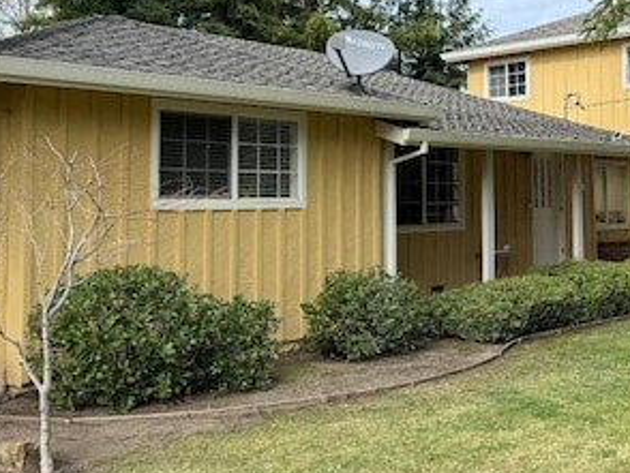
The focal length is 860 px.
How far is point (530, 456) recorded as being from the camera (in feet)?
17.3

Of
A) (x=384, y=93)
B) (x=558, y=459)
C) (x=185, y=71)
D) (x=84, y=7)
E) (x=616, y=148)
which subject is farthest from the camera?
(x=84, y=7)

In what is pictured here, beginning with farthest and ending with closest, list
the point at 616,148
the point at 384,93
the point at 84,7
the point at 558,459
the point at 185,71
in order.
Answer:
1. the point at 84,7
2. the point at 616,148
3. the point at 384,93
4. the point at 185,71
5. the point at 558,459

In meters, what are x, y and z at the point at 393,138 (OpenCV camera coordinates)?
(0.89, -1.12, 9.68)

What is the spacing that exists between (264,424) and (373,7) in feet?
61.0

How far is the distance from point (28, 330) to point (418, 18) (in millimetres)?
19343

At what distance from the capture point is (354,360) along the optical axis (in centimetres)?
841

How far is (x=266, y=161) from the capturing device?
29.0 ft

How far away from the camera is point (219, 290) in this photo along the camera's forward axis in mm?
8457

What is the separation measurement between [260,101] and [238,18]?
14.4m

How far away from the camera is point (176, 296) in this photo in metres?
7.02

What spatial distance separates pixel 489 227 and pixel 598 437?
223 inches

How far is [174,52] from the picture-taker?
29.6 feet

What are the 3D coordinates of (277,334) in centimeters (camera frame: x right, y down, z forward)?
(-36, 98, 898)

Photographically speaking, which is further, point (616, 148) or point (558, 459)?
point (616, 148)

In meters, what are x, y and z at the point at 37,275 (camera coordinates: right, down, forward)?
(-2.15, 0.28, 7.04)

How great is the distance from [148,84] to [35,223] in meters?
1.47

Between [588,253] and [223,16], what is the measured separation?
12474 mm

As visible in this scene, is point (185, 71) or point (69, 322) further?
point (185, 71)

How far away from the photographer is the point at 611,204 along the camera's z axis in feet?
54.1

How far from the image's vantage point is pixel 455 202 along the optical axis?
12.4 m

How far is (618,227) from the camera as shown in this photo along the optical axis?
1651cm

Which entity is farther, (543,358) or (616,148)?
(616,148)
